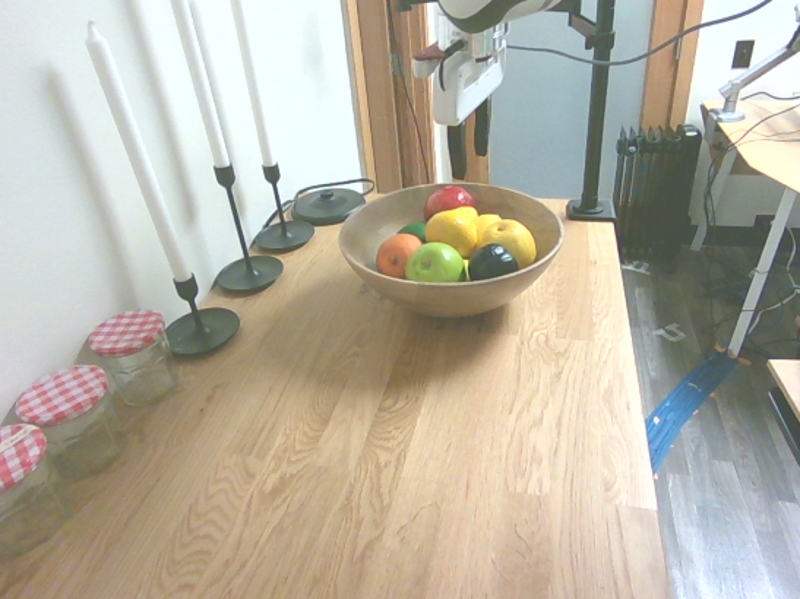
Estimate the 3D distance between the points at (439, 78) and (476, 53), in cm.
7.5
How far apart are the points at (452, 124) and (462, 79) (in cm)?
7.3
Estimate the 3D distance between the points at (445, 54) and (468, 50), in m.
0.053
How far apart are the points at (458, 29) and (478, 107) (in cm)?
15.5
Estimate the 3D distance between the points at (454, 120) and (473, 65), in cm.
7.9
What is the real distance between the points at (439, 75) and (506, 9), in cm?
14.8
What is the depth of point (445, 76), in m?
0.716
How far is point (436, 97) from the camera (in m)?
0.736
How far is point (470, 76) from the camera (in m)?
0.761
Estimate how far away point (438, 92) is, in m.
0.733
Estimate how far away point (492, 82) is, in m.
0.838
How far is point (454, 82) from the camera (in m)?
0.719
